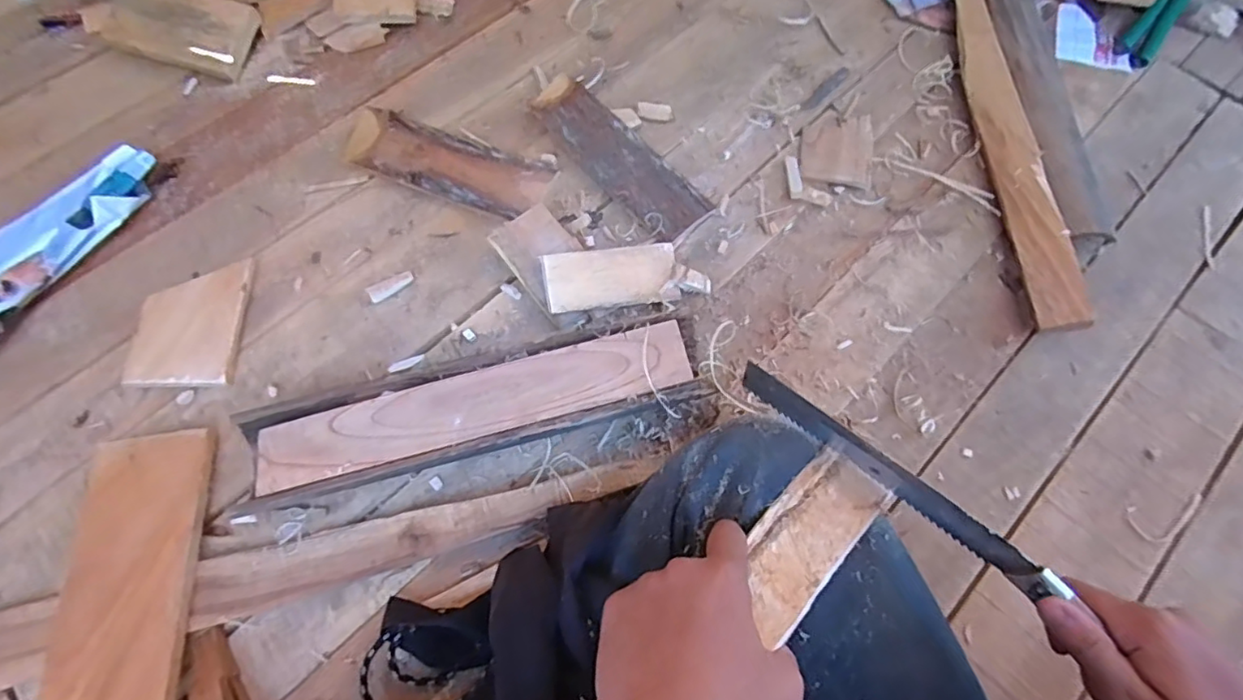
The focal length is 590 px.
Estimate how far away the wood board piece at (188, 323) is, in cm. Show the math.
Opposite edges: (121, 383), (254, 261)
Actual size ≈ 18.0 cm
Size in the image = sqrt((254 - 121)^2 + (383 - 261)^2) = 180 px
Distance = focal length * actual size / size in the image = 590 * 18.0 / 180 = 59.0 cm
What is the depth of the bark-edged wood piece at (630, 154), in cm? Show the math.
Opposite edges: (543, 91), (690, 227)
Actual size ≈ 23.0 cm
Size in the image = sqrt((690 - 543)^2 + (227 - 91)^2) = 200 px
Distance = focal length * actual size / size in the image = 590 * 23.0 / 200 = 67.8 cm
